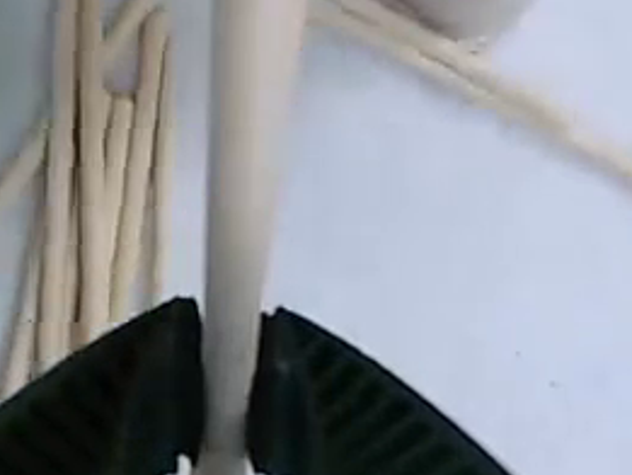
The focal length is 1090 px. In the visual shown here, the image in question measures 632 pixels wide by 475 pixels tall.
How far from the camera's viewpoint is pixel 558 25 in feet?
0.914

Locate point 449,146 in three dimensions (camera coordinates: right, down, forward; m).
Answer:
(0.033, -0.023, 0.274)

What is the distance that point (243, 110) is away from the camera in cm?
11.9

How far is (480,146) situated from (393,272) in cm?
3.9

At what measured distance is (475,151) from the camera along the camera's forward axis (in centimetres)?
27.4

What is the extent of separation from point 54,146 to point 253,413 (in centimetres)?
14.5

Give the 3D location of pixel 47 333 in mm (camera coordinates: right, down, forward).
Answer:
(-64, 23, 261)

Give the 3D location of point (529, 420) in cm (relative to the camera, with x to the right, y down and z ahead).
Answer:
(5.1, 4.4, 26.7)

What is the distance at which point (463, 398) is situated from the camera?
0.267 m

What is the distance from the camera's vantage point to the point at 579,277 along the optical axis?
0.891 ft

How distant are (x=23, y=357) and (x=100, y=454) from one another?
0.160 metres

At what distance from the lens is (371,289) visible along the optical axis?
26.9 cm

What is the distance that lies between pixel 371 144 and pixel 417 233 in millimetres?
25

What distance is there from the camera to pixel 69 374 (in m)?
0.122

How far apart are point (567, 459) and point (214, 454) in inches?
5.62

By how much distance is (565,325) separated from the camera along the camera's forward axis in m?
0.270

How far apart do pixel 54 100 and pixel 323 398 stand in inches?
6.58

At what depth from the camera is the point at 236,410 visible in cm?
14.3
